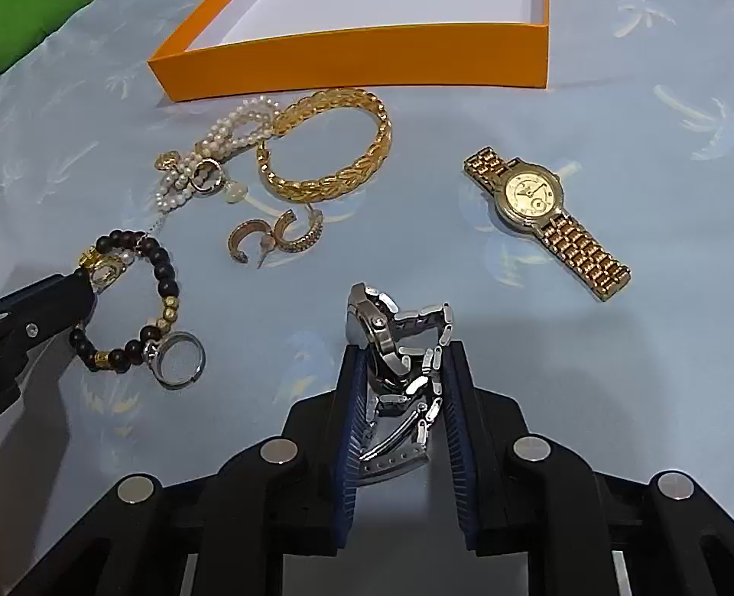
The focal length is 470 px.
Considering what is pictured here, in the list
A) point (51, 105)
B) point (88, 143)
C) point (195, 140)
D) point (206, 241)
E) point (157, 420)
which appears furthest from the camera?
point (51, 105)

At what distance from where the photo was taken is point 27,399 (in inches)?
6.55

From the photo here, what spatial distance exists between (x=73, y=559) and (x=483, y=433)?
0.074m

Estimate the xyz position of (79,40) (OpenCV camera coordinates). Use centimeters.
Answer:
(-31.4, -25.9, 37.9)

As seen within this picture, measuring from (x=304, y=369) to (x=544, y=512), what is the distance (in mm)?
91

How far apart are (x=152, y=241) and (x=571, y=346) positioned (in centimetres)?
16.4

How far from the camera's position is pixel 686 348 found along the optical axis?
113 millimetres

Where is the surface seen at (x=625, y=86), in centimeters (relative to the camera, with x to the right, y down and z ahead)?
(10.9, -8.8, 16.4)

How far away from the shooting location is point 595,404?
0.377 feet

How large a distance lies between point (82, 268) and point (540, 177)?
180 mm

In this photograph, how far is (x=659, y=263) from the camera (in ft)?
0.415

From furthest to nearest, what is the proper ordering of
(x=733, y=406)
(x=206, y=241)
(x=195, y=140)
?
(x=195, y=140)
(x=206, y=241)
(x=733, y=406)

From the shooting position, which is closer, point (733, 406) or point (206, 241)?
point (733, 406)

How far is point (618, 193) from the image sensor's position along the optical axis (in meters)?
0.142

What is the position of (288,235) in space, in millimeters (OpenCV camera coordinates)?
(-29, -22, 170)

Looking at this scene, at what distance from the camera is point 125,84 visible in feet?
0.920

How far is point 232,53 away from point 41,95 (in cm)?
28.4

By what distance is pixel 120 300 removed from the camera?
177 millimetres

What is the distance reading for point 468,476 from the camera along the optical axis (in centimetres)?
7.7

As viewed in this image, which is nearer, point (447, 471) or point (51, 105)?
point (447, 471)

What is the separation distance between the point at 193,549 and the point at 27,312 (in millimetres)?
115

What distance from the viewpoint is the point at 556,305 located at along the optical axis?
131 millimetres

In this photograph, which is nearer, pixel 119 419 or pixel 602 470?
pixel 602 470
